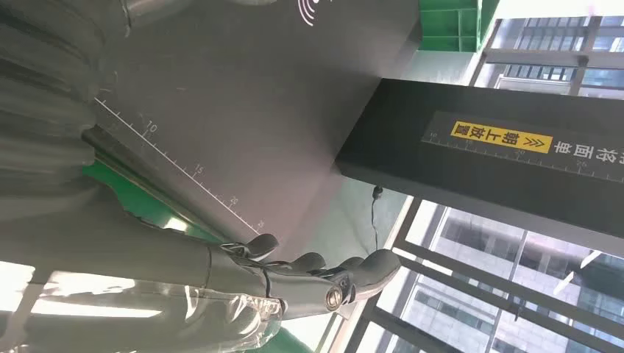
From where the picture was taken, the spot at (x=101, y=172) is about 186 millimeters away.
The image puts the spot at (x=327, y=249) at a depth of 428 millimeters.
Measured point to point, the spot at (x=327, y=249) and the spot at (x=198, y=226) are 222 millimeters apart.
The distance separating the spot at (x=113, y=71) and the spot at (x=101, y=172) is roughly 59 millimeters.
